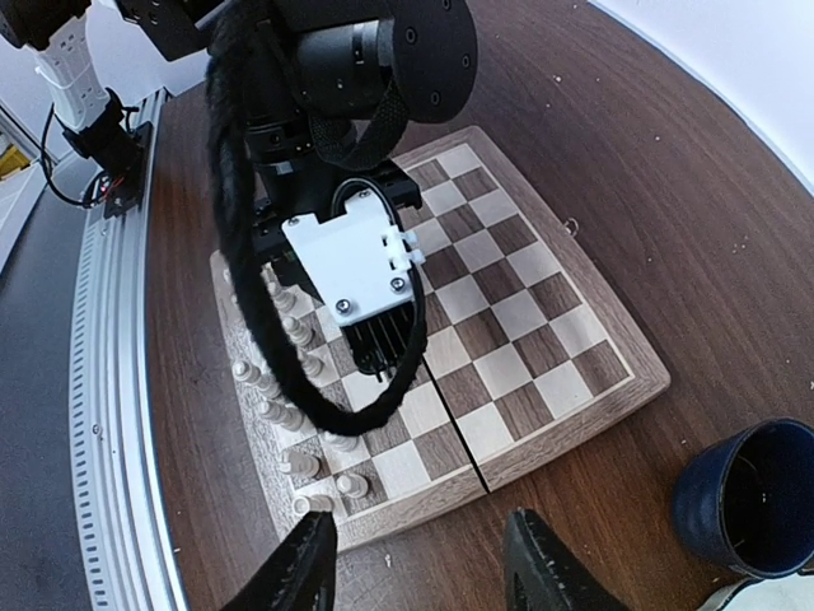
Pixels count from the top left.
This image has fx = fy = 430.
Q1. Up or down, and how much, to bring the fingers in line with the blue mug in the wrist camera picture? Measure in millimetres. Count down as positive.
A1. 121

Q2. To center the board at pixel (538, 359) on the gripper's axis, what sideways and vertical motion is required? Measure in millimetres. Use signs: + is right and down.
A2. [81, 59]

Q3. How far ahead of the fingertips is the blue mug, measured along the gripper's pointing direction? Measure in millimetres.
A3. 83

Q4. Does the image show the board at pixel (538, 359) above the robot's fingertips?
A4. yes

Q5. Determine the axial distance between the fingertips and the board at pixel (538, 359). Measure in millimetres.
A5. 177

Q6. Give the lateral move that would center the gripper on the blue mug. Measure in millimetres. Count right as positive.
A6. 226

